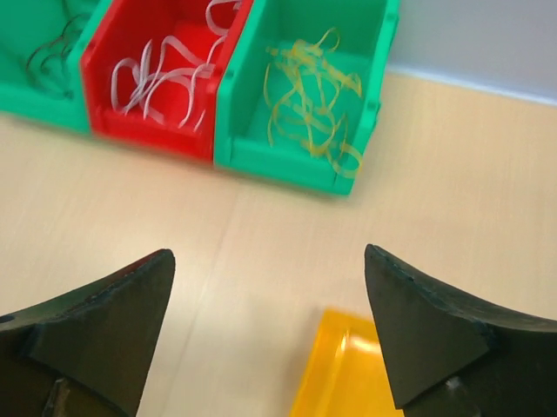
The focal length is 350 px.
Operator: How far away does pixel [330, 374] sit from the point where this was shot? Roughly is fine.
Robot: About 0.23 m.
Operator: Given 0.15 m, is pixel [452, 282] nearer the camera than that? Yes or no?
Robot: No.
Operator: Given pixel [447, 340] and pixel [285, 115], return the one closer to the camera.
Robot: Pixel [447, 340].
